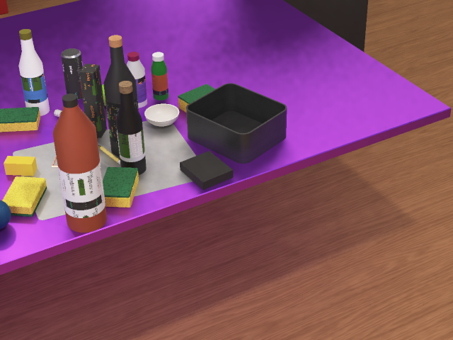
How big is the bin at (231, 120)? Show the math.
Actual size ≈ 24.5 cm
Opposite edges: (189, 103), (280, 141)
Size in the image = sqrt((280 - 189)^2 + (141 - 103)^2) = 99 px
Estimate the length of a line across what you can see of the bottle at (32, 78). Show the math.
Actual size ≈ 20.8 cm
Opposite edges: (24, 29), (37, 106)
Size in the image = sqrt((37 - 24)^2 + (106 - 29)^2) = 78 px
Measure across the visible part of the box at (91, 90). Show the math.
Actual size ≈ 18.9 cm
Opposite edges: (88, 64), (97, 136)
Size in the image = sqrt((97 - 88)^2 + (136 - 64)^2) = 73 px
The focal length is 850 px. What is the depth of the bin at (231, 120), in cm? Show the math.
Depth = focal length * actual size / size in the image = 850 * 24.5 / 99 = 210.4 cm
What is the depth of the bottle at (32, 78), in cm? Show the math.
Depth = focal length * actual size / size in the image = 850 * 20.8 / 78 = 226.7 cm
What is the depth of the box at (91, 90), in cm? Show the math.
Depth = focal length * actual size / size in the image = 850 * 18.9 / 73 = 220.1 cm
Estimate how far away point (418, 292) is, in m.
2.570
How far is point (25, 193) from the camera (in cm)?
191.3
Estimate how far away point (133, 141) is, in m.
1.957
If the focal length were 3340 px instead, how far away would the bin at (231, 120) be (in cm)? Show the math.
Depth = focal length * actual size / size in the image = 3340 * 24.5 / 99 = 826.6 cm
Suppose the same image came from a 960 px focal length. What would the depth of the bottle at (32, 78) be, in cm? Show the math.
Depth = focal length * actual size / size in the image = 960 * 20.8 / 78 = 256.0 cm
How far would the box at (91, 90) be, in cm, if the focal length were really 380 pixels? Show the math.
Depth = focal length * actual size / size in the image = 380 * 18.9 / 73 = 98.4 cm
